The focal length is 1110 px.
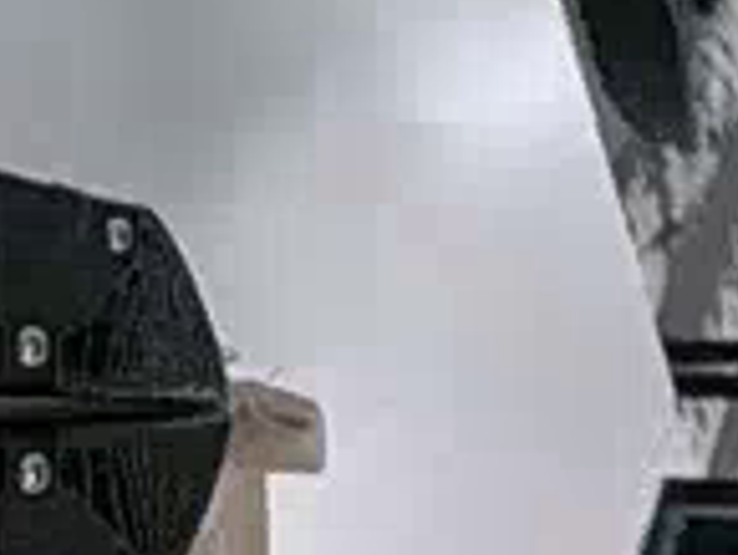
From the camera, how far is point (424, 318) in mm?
515

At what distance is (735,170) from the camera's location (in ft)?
12.629

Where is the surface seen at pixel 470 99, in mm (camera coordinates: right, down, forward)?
(52, -87, 558)

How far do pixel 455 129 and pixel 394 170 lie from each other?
64 mm

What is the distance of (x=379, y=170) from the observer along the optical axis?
19.28 inches

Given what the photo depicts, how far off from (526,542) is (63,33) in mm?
356

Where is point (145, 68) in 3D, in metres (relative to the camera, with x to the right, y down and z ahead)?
(-0.068, -0.065, 0.381)

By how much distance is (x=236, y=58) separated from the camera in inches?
16.48

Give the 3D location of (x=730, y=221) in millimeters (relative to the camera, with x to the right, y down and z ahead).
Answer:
(1256, -205, 3750)

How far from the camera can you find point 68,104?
1.163ft

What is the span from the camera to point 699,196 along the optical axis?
351.3 centimetres

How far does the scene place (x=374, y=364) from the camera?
0.479m

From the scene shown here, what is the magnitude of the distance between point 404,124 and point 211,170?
0.132 m

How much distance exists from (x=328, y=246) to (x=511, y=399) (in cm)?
17.2

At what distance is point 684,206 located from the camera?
3.385m

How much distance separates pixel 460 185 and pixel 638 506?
0.294 m

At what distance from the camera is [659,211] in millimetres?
3184
